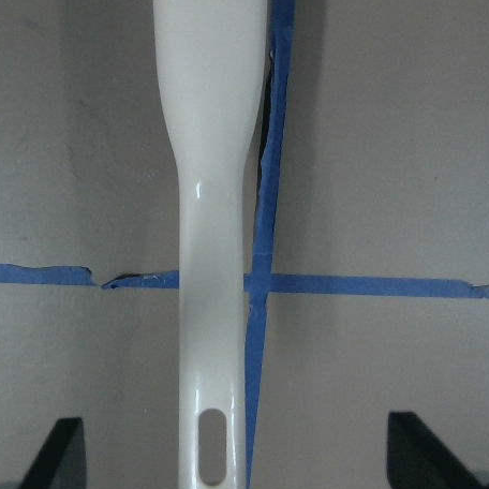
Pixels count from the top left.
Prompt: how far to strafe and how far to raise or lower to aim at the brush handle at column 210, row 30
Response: 0.7 cm left / 12.9 cm up

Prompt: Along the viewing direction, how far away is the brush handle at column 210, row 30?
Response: About 16.7 cm

